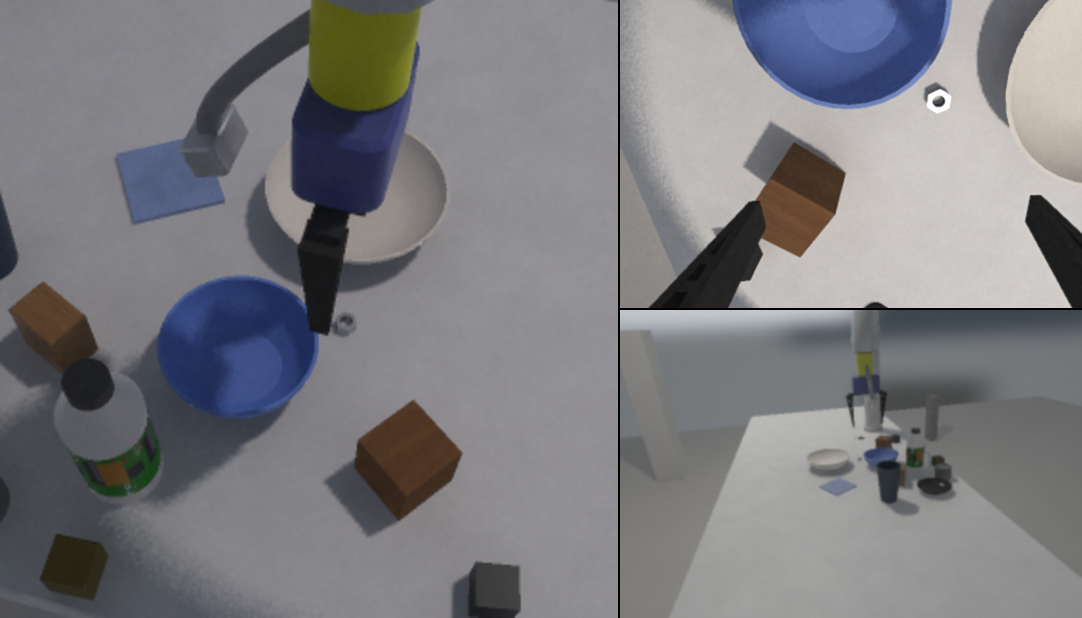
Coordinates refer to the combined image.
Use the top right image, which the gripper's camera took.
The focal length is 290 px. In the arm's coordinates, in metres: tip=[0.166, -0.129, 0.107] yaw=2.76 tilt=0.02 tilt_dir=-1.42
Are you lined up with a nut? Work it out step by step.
Nut: pixel (940, 105)
Spot straight below the gripper: (893, 96)
Offset right in the picture ≈ 0.036 m
Offset up in the picture ≈ -0.007 m
Picture right, in the arm's axes = (cos(yaw), sin(yaw)) = (cos(2.76), sin(2.76)) = (-0.928, 0.372)
Picture up, in the arm's axes = (-sin(yaw), cos(yaw)) = (-0.372, -0.928)
Move = offset right · picture right + offset up · picture up = 0.036 · (-0.928, 0.372) + (-0.007) · (-0.372, -0.928) = (-0.031, 0.020) m
New position = tip + move = (0.166, -0.129) + (-0.031, 0.020) = (0.135, -0.109) m
Length of the move = √((-0.031)² + 0.020²) = 0.037 m
Lined up (within 0.02 m)? 0.037 ≥ 0.02, so no
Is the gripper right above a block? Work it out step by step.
Block: pixel (799, 199)
Spot straight below the gripper: (893, 96)
Offset right in the picture ≈ -0.067 m
Offset up in the picture ≈ -0.056 m
Picture right, in the arm's axes = (cos(yaw), sin(yaw)) = (cos(2.76), sin(2.76)) = (-0.928, 0.372)
Picture up, in the arm's axes = (-sin(yaw), cos(yaw)) = (-0.372, -0.928)
Move = offset right · picture right + offset up · picture up = -0.067 · (-0.928, 0.372) + (-0.056) · (-0.372, -0.928) = (0.083, 0.027) m
New position = tip + move = (0.166, -0.129) + (0.083, 0.027) = (0.249, -0.102) m
Length of the move = √(0.083² + 0.027²) = 0.087 m
Lined up (within 0.02 m)? 0.087 ≥ 0.02, so no
